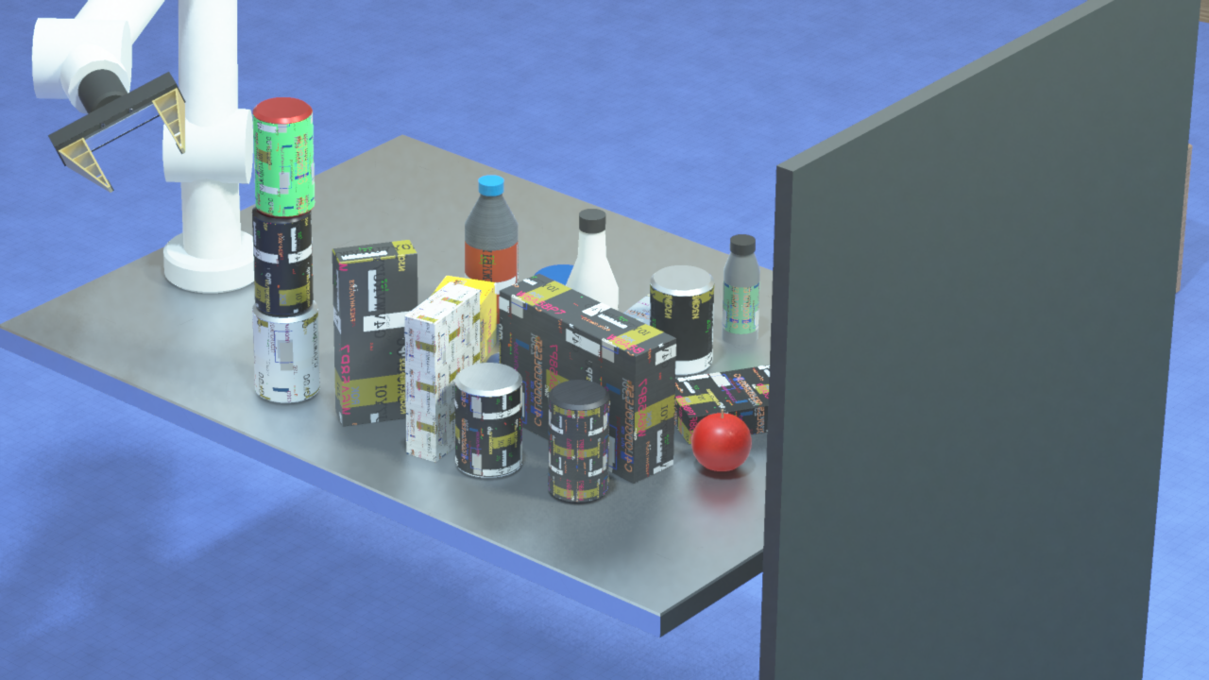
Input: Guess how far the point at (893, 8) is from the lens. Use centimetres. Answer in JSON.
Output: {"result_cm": 735}
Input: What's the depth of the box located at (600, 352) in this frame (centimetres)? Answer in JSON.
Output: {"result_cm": 439}
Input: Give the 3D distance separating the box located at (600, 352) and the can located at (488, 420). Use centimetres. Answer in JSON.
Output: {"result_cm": 14}
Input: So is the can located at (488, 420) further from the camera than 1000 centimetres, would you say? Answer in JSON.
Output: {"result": false}
